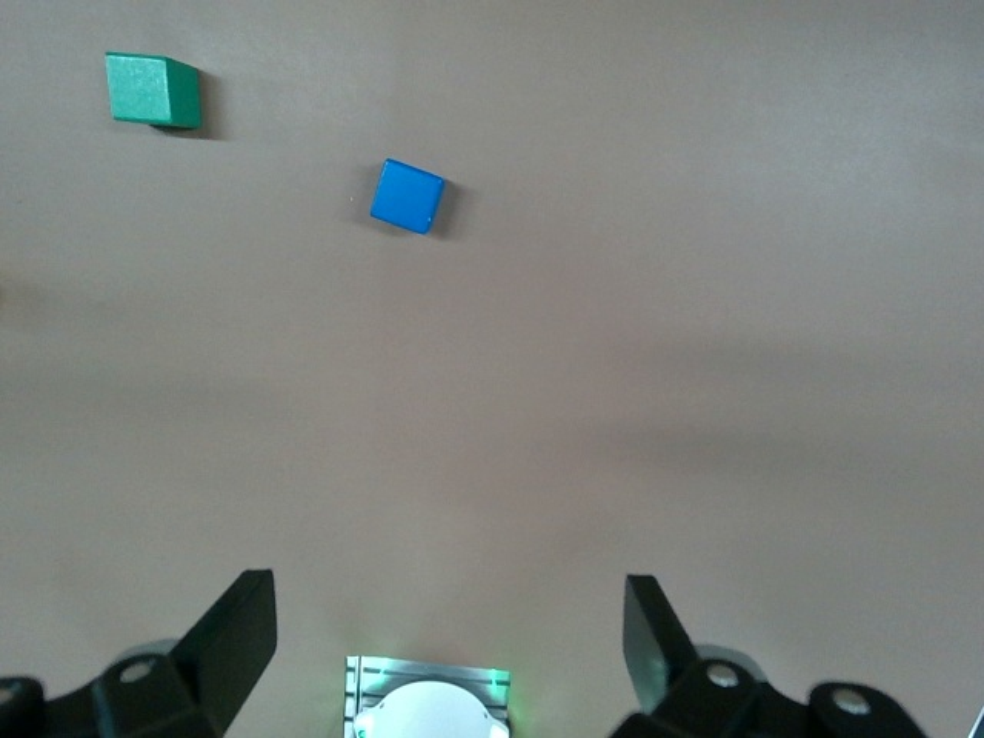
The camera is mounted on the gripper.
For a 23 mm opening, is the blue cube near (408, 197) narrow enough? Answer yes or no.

no

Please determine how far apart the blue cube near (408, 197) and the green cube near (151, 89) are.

218 mm

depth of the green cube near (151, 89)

469 mm

